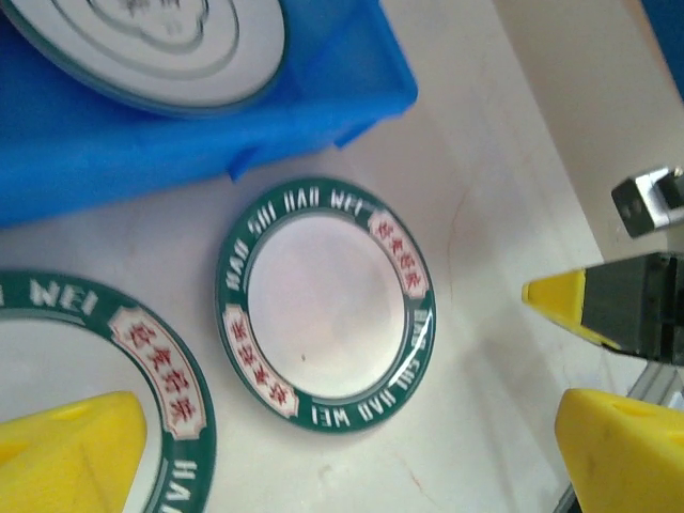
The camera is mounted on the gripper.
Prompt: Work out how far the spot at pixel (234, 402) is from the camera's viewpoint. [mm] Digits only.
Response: 253

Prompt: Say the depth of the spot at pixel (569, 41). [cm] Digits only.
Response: 59.3

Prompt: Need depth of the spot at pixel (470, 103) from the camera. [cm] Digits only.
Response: 48.1

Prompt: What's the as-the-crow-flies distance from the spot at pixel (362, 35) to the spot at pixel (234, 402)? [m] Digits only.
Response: 0.248

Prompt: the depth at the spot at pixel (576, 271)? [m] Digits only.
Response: 0.260

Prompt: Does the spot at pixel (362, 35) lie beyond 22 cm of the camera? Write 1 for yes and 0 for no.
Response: 1

